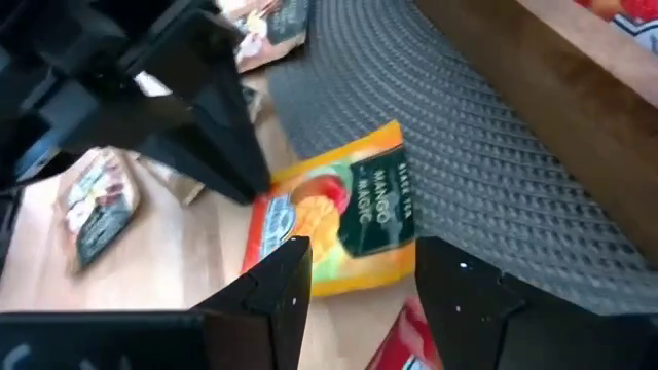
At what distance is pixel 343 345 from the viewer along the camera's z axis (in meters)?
0.116

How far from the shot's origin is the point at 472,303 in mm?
71

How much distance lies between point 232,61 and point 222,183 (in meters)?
0.057

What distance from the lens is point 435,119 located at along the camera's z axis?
13.8cm

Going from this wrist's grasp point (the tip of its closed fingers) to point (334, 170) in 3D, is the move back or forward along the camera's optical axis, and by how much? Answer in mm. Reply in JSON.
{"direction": "forward", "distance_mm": 38}

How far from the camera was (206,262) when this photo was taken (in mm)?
158

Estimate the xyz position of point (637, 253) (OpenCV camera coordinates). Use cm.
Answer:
(8.7, 1.9, 9.3)

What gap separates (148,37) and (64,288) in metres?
0.161

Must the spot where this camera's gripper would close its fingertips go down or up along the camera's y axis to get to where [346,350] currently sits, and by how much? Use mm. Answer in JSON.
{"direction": "down", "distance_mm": 39}

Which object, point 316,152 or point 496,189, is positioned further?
point 316,152

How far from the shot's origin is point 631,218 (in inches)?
3.56

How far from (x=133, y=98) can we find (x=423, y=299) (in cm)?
14.1

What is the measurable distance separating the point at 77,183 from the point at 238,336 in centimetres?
25.1

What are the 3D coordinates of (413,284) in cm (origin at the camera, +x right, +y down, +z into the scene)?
(2.9, 3.4, 11.5)

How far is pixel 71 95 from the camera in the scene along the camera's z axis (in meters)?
0.125

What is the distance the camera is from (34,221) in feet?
0.796

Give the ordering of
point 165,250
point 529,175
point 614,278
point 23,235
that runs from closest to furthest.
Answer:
point 614,278 → point 529,175 → point 165,250 → point 23,235

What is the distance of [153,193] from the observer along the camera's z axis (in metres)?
0.197

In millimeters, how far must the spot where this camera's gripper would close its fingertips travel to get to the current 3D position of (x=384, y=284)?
21

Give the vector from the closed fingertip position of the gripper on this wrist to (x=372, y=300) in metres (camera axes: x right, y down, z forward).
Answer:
(0.005, 0.022, 0.010)

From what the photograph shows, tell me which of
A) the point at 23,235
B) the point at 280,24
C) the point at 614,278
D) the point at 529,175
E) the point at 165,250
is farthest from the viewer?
the point at 23,235

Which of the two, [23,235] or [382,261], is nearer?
[382,261]

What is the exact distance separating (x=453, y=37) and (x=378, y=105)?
0.043 m

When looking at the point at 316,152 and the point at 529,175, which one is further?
the point at 316,152

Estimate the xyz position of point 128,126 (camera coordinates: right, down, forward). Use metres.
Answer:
(-0.085, -0.025, 0.140)

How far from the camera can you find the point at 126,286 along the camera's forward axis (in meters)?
0.174

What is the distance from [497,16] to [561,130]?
0.040m
